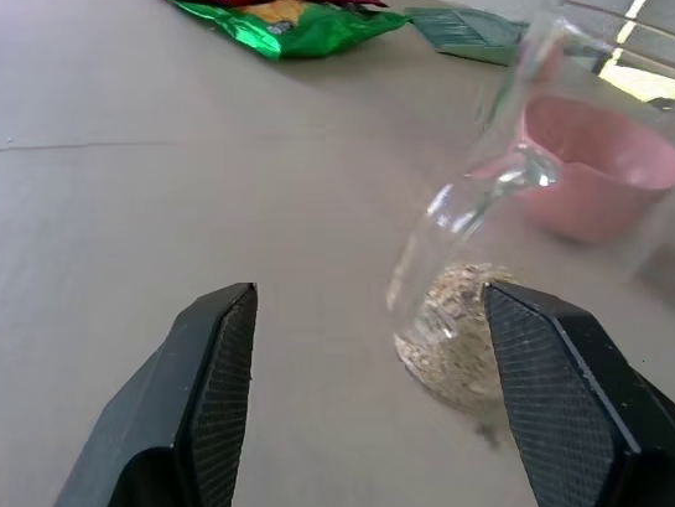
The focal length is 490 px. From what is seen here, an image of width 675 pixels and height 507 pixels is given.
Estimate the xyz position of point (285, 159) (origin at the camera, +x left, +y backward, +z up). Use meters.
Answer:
(0.030, -0.289, 0.056)

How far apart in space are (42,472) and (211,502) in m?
0.091

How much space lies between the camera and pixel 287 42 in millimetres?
397

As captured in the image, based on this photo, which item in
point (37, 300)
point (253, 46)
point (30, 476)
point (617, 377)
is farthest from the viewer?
point (253, 46)

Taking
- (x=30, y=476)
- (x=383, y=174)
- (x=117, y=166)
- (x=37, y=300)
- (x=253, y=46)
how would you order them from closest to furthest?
(x=30, y=476)
(x=37, y=300)
(x=117, y=166)
(x=383, y=174)
(x=253, y=46)

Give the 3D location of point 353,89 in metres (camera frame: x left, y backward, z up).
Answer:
(-0.013, -0.401, 0.134)

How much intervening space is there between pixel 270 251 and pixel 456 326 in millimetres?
90

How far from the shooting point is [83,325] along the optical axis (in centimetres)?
16.6

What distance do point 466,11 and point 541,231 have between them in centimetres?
48.1

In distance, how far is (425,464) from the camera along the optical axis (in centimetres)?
15.8

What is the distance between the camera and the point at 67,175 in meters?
0.228

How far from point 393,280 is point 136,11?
0.356 metres

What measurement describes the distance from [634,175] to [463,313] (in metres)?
0.218

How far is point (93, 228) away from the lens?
0.205m

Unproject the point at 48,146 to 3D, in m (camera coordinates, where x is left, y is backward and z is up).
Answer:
(0.146, -0.242, 0.054)

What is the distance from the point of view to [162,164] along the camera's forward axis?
10.03 inches

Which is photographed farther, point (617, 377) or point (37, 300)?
point (37, 300)

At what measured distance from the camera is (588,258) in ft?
0.930

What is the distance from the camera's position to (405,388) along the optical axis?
0.181 meters

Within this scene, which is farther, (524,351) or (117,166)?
(117,166)

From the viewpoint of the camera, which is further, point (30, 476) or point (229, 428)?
point (30, 476)

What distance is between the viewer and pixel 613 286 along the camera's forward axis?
0.874ft

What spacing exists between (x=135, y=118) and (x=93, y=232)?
4.21 inches
